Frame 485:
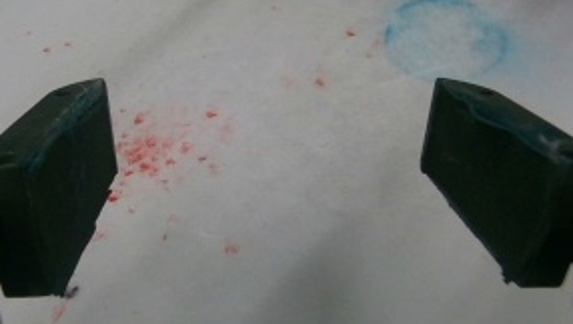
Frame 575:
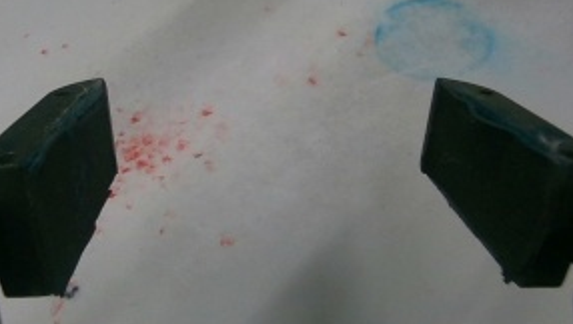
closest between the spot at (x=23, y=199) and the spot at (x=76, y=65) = spot at (x=23, y=199)
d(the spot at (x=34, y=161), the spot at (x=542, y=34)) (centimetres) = 18.6
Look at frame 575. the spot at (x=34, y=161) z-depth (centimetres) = 7.0
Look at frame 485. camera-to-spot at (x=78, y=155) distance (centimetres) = 8.6
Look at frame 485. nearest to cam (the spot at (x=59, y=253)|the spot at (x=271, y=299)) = spot at (x=59, y=253)
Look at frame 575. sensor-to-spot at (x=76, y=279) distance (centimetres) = 15.3
